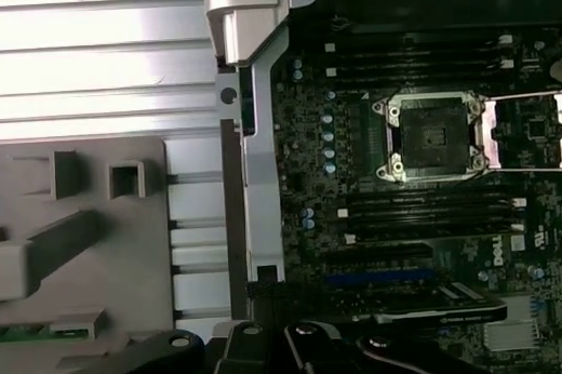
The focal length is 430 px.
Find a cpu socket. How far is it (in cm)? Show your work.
Pixel: (431, 137)
Endpoints: (427, 93), (431, 181)
Span in the image = sqrt((431 - 427)**2 + (181 - 93)**2) = 88 px
True span ~ 7.4 cm
Distance = focal length * true span / span in the image = 430 * 7.4 / 88 = 36.2 cm
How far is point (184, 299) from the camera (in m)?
0.376
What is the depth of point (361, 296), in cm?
32.0
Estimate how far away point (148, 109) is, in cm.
38.1
